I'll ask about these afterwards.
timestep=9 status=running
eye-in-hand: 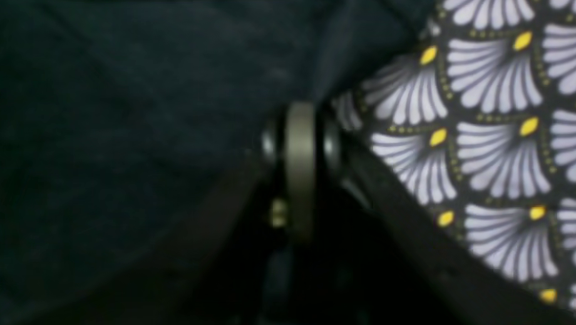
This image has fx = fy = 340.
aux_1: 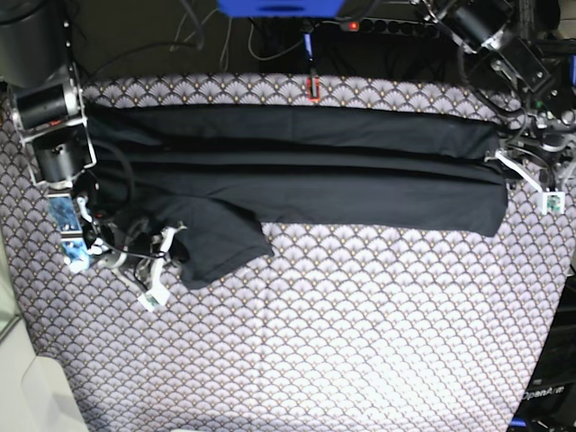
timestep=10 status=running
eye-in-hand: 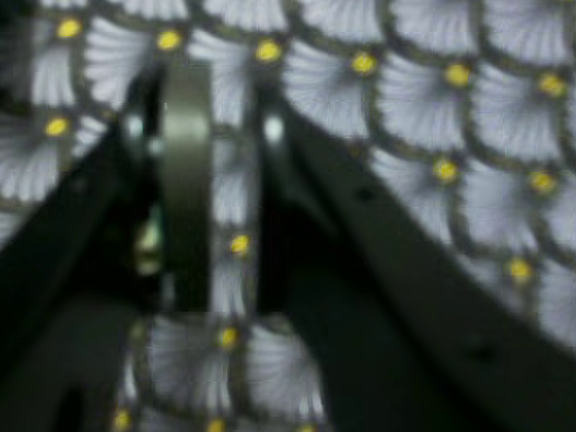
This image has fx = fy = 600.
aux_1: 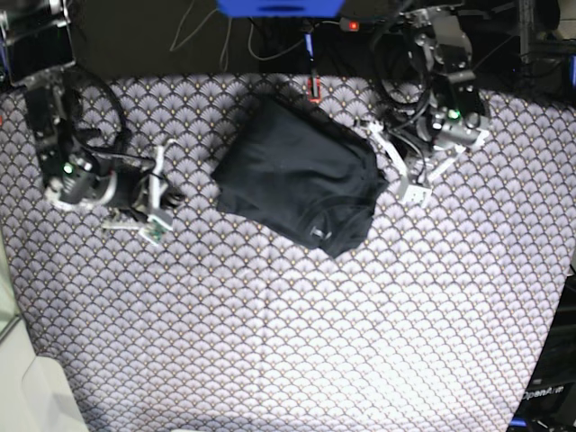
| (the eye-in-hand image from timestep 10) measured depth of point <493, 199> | 7.0 in. |
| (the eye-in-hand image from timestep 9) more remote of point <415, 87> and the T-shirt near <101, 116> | The T-shirt near <101, 116>. |
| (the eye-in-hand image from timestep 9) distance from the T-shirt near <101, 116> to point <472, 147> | 5.2 in. |
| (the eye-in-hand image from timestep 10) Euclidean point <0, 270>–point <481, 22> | 5.7 in. |
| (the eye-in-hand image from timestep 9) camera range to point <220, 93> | 5.0 in. |
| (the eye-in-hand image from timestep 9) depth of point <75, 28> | 5.3 in. |
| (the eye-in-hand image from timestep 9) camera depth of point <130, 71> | 5.1 in. |
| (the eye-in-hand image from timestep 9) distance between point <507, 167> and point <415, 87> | 1.5 in. |
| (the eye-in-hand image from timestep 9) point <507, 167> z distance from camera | 4.1 in. |
